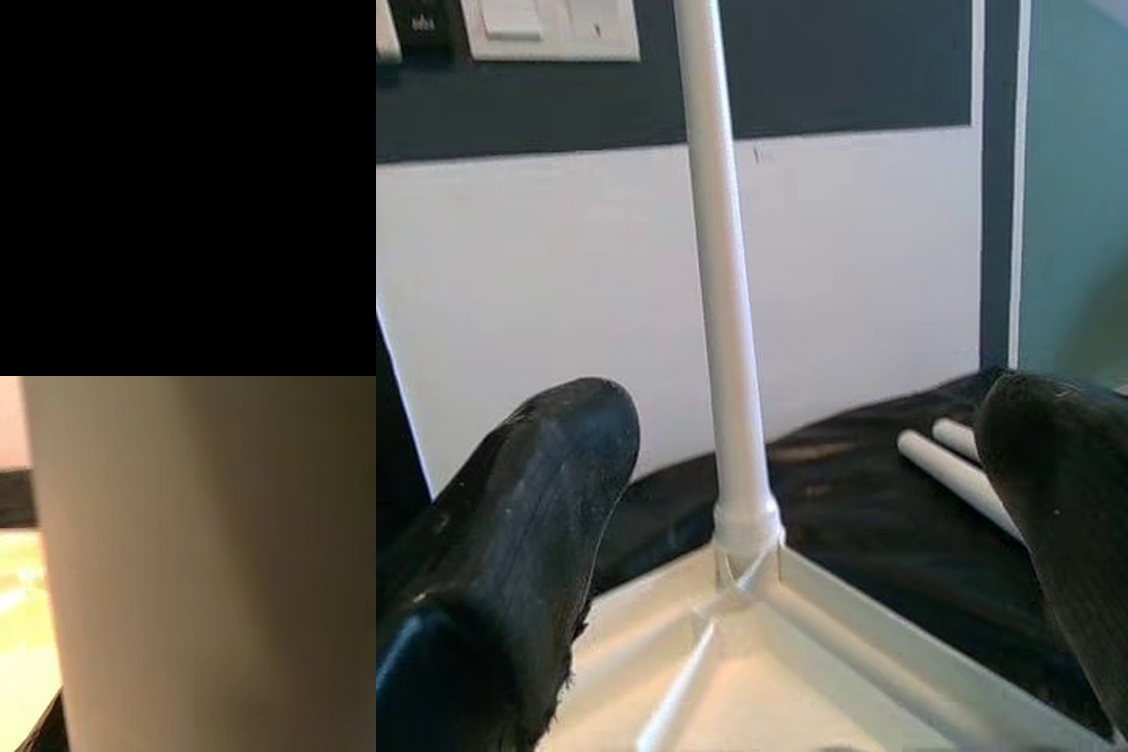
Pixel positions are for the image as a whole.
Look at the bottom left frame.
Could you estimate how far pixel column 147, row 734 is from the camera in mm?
57 mm

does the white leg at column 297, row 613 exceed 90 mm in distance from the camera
No

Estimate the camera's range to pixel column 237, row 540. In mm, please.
50 mm

